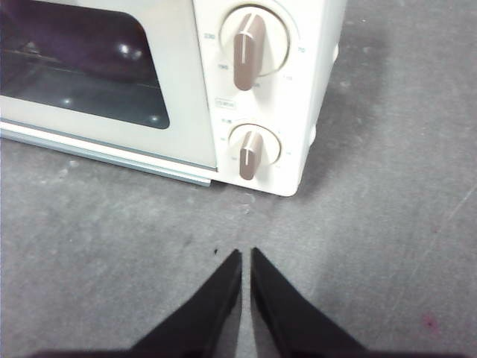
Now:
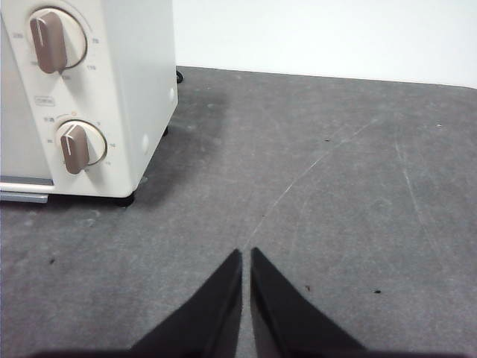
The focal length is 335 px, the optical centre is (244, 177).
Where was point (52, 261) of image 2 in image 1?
[216, 251]
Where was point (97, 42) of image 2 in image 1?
[303, 51]
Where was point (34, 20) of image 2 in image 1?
[240, 34]
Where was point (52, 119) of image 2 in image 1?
[229, 121]
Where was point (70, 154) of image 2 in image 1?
[247, 164]
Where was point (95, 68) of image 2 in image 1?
[292, 79]
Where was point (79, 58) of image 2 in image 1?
[276, 67]
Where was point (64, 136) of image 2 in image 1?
[244, 148]
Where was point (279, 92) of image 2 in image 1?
[456, 32]
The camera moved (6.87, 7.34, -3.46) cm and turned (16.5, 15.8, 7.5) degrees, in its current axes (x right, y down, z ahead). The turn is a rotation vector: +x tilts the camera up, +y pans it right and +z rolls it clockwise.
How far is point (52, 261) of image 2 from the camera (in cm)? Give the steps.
Match in image 1: (216, 251)
Lens distortion: small
Without the rotation = (216, 251) rotated by (-16.5, -15.8, -7.5) degrees = (127, 382)
Disparity in y = 382 − 261 = 121 px
Pixels from centre = 382 − 177 = 205 px
Depth = (focal length × move down − pixels from centre × move ahead) ÷ disparity = (335 × 7.34 − 205 × (-3.46)) ÷ 121 = (2458.9 − (-709.3)) ÷ 121 = 3168.2 ÷ 121 = 26.2 cm
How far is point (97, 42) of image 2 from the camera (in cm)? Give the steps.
Match in image 1: (303, 51)
Lens distortion: small
Without the rotation = (303, 51) rotated by (-16.5, -15.8, -7.5) degrees = (199, 153)
Disparity in y = 153 − 42 = 111 px
Pixels from centre = 153 − 177 = -24 px
Depth = (focal length × move down − pixels from centre × move ahead) ÷ disparity = (335 × 7.34 − (-24) × (-3.46)) ÷ 111 = (2458.9 − 83.04) ÷ 111 = 2375.86 ÷ 111 = 21.4 cm
